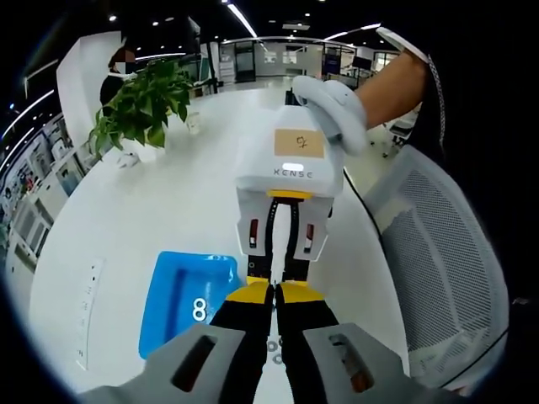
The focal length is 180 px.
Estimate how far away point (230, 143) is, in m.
0.56
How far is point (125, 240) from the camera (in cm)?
28.9
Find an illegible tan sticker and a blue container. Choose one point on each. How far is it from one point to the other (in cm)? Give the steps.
Illegible tan sticker: pixel (292, 142), depth ≈ 8.7 cm
Blue container: pixel (191, 285), depth ≈ 23.5 cm
Gap across the image ≈ 20.9 cm
Depth gap = 23.5 - 8.7 = 14.8 cm
Total distance = √(gap across the image² + depth gap²) = √(20.9² + 14.8²) = 25.6 cm
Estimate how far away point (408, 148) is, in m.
0.25
